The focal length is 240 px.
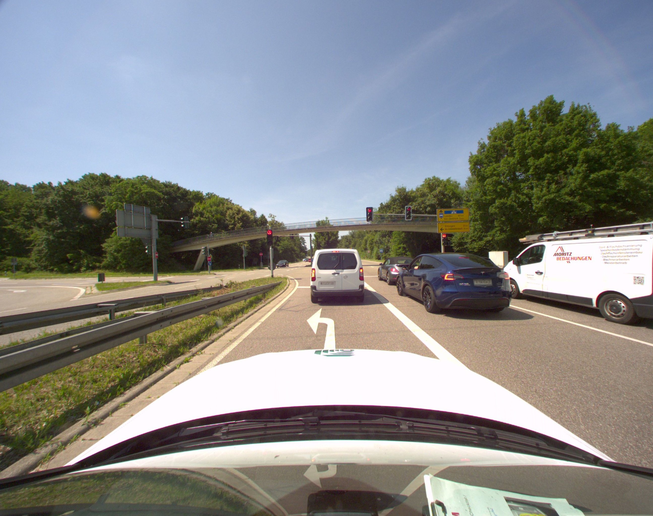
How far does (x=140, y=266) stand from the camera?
45.9 meters

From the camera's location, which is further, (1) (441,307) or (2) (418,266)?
(2) (418,266)

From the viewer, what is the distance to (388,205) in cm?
4041

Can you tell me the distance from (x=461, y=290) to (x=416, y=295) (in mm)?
2991

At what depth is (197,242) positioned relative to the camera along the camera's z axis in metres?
46.9

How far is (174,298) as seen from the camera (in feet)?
28.0

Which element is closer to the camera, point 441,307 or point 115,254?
point 441,307

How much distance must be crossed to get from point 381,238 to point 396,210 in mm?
20884

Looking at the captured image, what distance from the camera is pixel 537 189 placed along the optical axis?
62.6 feet

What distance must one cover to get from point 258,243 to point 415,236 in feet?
147

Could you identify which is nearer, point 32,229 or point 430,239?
point 430,239

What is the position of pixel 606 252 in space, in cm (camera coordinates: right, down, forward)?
(624, -10, 554)

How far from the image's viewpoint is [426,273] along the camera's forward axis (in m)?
6.81

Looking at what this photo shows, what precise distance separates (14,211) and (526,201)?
306 ft

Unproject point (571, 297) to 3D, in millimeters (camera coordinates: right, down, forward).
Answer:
(6168, 1047, 6277)

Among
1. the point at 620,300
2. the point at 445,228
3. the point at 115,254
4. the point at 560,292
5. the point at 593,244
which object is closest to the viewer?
the point at 620,300

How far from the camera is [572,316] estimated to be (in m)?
5.87

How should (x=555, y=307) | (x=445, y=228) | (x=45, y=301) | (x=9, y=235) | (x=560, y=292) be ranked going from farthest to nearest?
(x=9, y=235)
(x=445, y=228)
(x=45, y=301)
(x=555, y=307)
(x=560, y=292)

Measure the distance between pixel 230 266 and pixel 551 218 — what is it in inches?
2092

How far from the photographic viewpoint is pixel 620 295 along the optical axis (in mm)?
5251

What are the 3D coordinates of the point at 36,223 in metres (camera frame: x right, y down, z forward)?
(-64.49, -7.12, 53.42)

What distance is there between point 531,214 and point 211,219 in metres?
58.2

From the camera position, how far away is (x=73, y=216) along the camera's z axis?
47.1 meters
